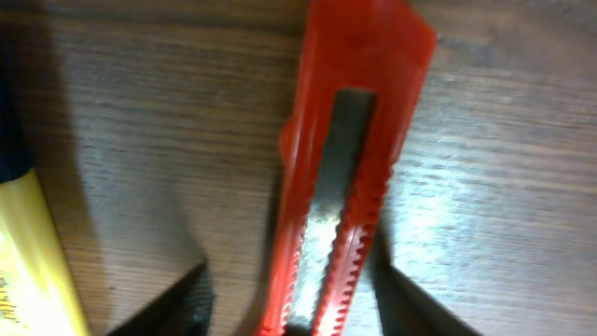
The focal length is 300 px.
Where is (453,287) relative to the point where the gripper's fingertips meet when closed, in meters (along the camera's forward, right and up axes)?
(0.003, 0.051, -0.004)

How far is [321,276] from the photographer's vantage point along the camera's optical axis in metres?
0.091

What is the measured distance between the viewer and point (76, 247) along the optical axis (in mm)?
94

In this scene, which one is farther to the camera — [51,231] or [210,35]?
[51,231]

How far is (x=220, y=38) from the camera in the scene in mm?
65

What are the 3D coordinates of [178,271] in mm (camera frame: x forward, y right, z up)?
(97, -38, -34)

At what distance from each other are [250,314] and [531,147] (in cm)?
9.9

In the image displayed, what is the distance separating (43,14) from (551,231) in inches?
5.46

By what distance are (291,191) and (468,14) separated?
0.054 meters

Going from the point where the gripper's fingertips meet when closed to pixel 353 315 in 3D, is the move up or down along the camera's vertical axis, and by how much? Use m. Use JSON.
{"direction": "down", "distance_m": 0.017}

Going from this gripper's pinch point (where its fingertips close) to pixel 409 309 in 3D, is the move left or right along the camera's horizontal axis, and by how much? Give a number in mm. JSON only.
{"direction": "right", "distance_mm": 26}

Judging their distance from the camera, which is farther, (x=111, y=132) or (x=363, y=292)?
(x=363, y=292)

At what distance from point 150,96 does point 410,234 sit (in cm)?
7.9

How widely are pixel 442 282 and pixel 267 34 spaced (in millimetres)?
90

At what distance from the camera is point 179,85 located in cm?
7.0

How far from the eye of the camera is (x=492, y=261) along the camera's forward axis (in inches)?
3.63

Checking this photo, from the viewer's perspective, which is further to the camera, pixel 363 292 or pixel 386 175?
pixel 363 292

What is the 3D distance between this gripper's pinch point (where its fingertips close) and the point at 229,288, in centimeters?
2.3

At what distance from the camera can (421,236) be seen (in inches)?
3.48

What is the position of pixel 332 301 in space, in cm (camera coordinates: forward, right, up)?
(9.1, 1.1, -4.1)

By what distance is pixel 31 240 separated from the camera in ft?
0.264

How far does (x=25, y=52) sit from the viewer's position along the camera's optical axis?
0.220ft

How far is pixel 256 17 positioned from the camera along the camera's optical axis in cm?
6.3

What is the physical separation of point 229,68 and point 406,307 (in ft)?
0.222

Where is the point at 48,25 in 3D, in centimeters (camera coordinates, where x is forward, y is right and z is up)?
(6.4, -5.3, 3.0)
